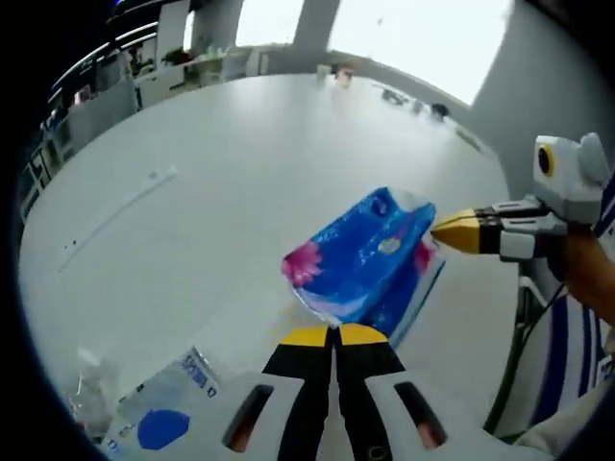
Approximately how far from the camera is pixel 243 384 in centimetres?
5.2

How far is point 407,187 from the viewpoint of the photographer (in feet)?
1.12

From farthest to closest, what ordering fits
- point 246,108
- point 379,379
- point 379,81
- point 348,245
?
point 379,81
point 246,108
point 348,245
point 379,379

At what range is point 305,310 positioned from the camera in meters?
0.18

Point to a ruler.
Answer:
(115, 217)

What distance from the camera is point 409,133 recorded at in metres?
0.54

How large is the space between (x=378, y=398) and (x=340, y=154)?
37.1 cm

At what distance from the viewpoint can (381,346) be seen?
0.256 ft

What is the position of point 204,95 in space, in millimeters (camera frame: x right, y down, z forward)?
(-424, -489, 482)

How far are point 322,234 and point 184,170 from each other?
265mm

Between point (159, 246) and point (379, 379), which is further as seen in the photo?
point (159, 246)

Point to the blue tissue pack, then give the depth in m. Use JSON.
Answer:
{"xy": [360, 259], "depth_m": 0.155}

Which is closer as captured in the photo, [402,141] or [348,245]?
[348,245]

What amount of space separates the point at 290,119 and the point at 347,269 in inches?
16.11

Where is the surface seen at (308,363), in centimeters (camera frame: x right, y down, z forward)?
(-0.7, 5.0, 7.0)

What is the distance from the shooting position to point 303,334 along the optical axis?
0.09 meters

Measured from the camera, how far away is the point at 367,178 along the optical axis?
1.074ft

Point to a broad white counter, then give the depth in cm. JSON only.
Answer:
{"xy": [240, 181], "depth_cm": 26.3}

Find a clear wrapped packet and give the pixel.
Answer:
[159,418]

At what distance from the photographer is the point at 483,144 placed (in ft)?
3.17

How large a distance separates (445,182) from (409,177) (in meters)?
0.11
